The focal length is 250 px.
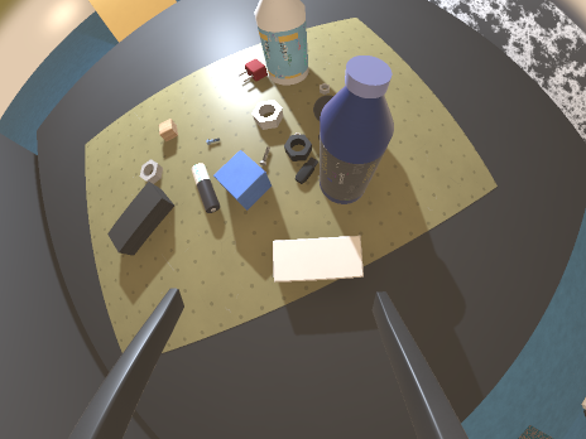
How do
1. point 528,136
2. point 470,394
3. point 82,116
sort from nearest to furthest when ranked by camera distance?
1. point 470,394
2. point 528,136
3. point 82,116

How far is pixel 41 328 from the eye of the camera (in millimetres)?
267

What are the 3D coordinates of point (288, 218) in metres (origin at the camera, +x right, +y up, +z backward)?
(-0.006, 0.001, -0.322)

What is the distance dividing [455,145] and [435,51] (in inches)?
9.38

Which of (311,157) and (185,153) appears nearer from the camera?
(311,157)

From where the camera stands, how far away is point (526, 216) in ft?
0.94

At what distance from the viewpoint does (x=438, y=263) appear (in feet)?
0.95

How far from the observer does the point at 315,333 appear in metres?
0.28

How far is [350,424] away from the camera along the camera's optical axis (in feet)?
0.82

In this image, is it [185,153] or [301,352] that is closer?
[301,352]

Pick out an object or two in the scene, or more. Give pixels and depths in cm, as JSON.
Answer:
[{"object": "battery", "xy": [205, 188], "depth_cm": 32.0}, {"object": "cube", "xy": [243, 179], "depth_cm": 28.9}, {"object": "nut", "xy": [294, 143], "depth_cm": 33.9}, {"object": "USB stick", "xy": [306, 170], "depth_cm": 32.5}, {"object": "block", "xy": [317, 259], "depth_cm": 27.5}, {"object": "bottle", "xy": [355, 130], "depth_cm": 17.3}]

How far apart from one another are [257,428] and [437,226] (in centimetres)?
36.8

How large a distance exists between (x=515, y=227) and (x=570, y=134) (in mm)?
374

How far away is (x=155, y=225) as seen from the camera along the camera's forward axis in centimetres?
33.2

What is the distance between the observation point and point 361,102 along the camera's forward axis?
0.15 metres

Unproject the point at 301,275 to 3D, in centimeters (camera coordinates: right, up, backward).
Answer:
(0.9, -6.1, -27.3)

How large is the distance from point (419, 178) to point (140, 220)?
387 millimetres

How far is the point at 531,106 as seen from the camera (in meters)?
0.33
